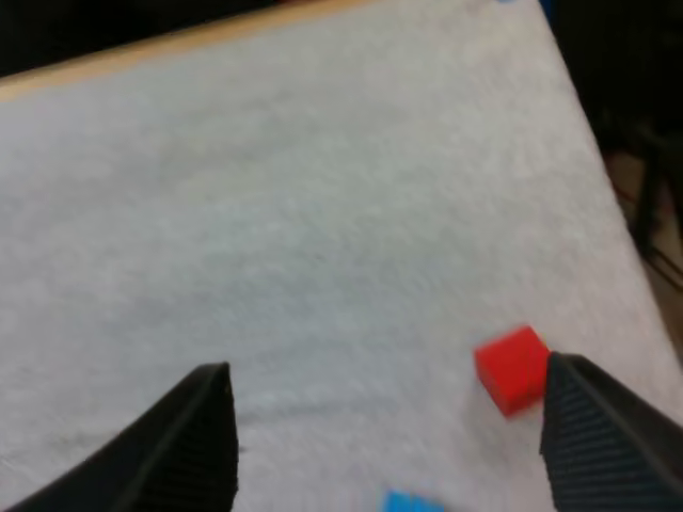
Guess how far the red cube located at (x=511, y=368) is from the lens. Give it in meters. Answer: 0.397 meters
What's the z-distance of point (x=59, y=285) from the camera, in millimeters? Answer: 577 millimeters
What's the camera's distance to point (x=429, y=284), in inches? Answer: 19.3 inches
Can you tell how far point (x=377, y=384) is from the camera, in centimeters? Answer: 45.4 centimeters
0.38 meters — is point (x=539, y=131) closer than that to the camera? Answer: no
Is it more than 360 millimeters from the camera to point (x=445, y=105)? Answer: yes
